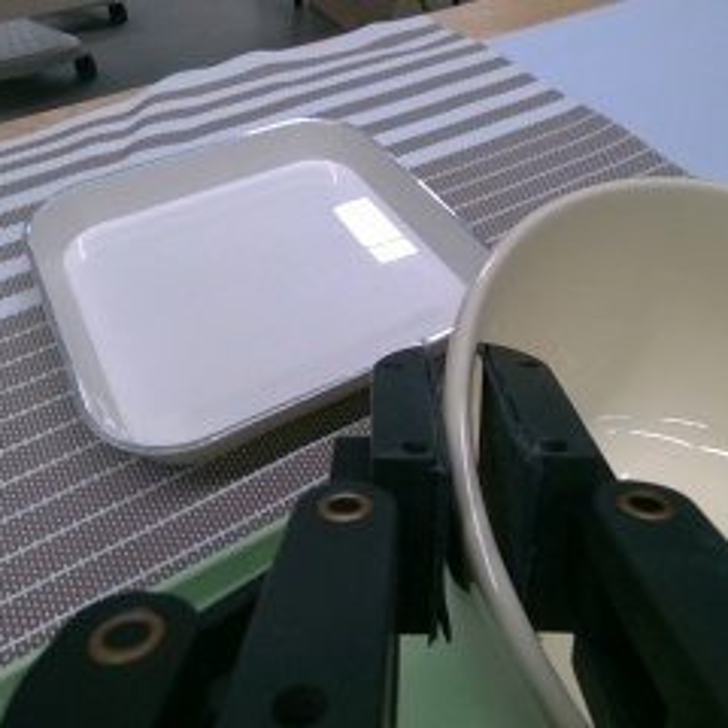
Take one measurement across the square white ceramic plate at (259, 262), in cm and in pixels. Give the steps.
True span ≈ 15.3 cm
Edges: (64, 347), (452, 218)
Span in the image = √((452 − 64)² + (347 − 218)²) = 409 px
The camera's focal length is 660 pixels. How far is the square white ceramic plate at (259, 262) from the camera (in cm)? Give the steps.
Depth = focal length × true span / span in the image = 660 × 15.3 / 409 = 24.7 cm
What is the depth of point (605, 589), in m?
0.065
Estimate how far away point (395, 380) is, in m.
0.094
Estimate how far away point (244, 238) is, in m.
0.277
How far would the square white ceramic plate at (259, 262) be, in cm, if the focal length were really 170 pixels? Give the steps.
Depth = focal length × true span / span in the image = 170 × 15.3 / 409 = 6.4 cm
